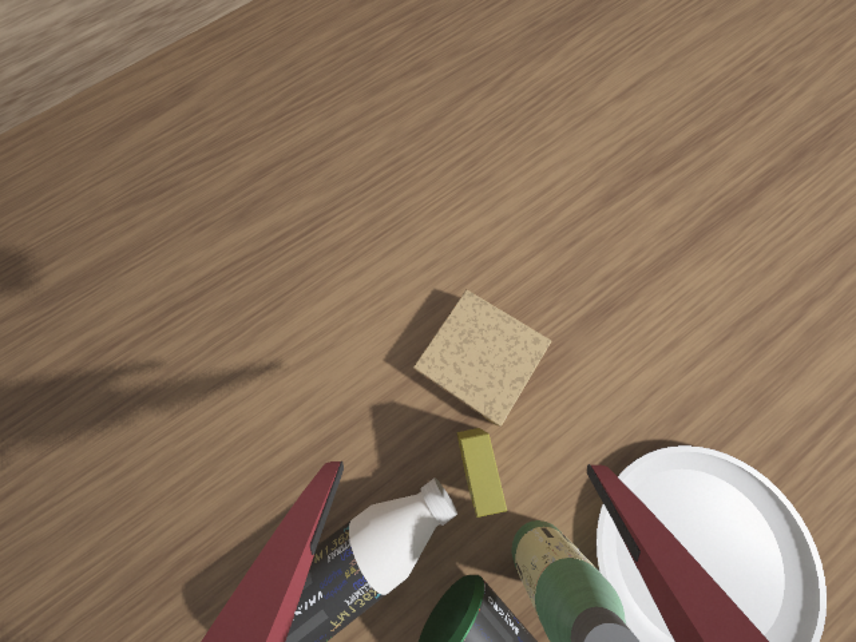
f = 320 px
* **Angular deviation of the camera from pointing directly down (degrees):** 15 degrees
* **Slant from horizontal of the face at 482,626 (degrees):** 39 degrees
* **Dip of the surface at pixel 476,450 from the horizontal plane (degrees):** 0 degrees
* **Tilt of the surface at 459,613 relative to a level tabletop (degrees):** 89 degrees
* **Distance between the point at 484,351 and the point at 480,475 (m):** 0.100 m
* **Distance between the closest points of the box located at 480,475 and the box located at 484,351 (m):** 0.010 m
